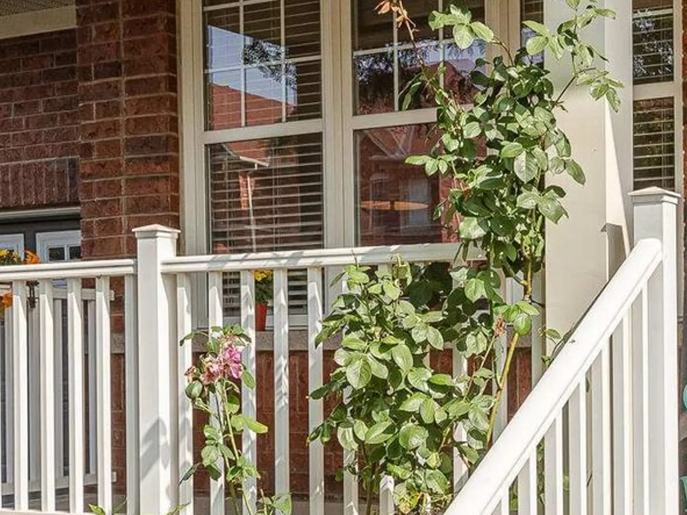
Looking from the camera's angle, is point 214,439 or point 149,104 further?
point 149,104

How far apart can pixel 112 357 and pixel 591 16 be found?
3.28m

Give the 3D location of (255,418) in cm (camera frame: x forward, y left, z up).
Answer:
(405, 26, -49)

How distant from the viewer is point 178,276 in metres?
4.12

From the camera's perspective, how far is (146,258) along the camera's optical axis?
4.09 m

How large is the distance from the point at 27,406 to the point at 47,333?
0.81 ft

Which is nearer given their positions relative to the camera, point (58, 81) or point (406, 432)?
point (406, 432)

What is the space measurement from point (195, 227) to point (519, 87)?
10.1 feet

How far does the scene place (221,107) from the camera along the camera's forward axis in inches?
242

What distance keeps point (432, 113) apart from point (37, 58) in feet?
8.27

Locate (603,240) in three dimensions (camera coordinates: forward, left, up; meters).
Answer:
(3.47, -0.70, 0.05)

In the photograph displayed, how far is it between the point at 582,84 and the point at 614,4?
0.97 ft

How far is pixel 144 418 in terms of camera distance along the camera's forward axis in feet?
13.2

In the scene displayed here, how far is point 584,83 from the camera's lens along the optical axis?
11.0 feet

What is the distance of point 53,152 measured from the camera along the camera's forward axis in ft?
23.0

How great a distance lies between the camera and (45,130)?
277 inches

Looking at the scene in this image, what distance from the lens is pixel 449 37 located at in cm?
552

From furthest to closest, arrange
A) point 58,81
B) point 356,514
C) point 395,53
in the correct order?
point 58,81, point 395,53, point 356,514

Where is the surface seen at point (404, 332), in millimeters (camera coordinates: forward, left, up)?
(3239, -150, -186)

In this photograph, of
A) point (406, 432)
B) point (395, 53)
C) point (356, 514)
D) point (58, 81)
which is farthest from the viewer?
point (58, 81)

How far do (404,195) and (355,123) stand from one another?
389mm

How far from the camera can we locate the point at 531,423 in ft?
8.92
